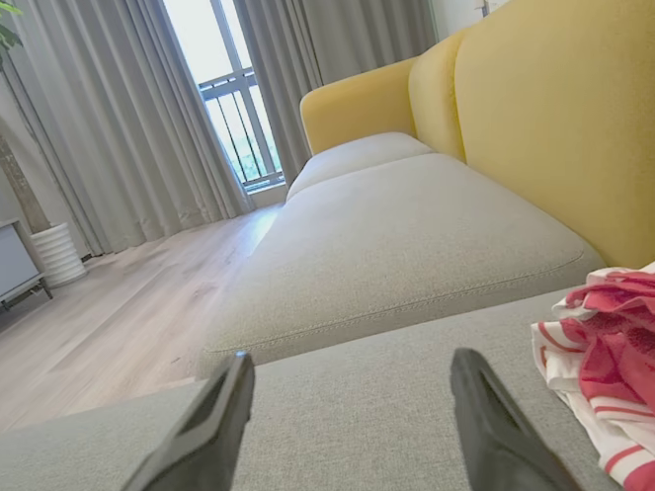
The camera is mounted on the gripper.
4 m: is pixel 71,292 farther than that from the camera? Nope.
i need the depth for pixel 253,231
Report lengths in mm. 3079 mm.
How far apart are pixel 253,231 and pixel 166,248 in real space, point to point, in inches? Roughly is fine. 29 in.
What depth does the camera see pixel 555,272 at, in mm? 575 mm.
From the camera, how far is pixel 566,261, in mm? 587 mm.
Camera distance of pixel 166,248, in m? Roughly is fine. 3.42 m.
